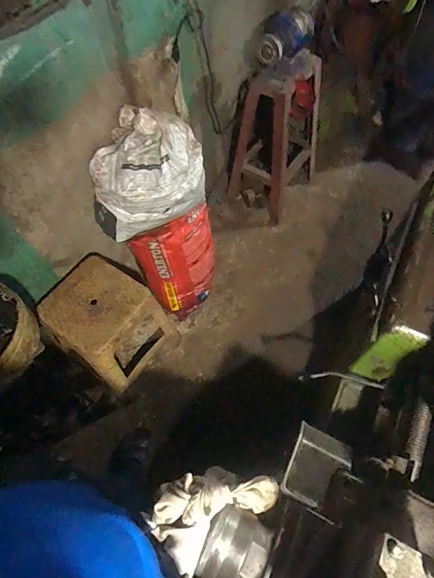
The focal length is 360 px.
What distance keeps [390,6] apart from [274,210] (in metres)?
1.002

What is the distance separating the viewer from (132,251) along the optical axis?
4.612 ft

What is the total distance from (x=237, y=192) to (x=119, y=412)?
1.361 metres

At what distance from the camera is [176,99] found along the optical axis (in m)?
1.392

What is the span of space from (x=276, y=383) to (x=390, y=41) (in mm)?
1725

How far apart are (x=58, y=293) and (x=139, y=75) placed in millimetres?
766

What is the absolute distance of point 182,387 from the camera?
159.8 cm

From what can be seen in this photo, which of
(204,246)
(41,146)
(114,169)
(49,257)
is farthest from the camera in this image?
(204,246)

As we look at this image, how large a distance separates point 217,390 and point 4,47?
4.379 feet

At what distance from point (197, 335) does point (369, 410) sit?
2.772ft

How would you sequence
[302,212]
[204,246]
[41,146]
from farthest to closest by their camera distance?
[302,212] → [204,246] → [41,146]

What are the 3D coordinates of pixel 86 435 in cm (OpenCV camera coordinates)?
(-52.1, 58.4, 143.3)

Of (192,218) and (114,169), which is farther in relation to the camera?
(192,218)

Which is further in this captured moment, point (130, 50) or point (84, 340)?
point (84, 340)

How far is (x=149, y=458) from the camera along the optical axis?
55.78 inches

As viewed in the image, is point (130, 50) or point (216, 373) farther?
point (216, 373)

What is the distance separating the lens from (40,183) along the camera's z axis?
1072 millimetres

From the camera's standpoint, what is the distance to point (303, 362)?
60.25 inches

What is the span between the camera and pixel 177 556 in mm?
530

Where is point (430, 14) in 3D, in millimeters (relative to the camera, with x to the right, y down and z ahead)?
(970, -1250, 1632)

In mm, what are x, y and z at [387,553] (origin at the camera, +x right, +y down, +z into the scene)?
(183, 283, 383)

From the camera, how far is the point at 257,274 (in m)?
1.813

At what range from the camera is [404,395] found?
94.9cm
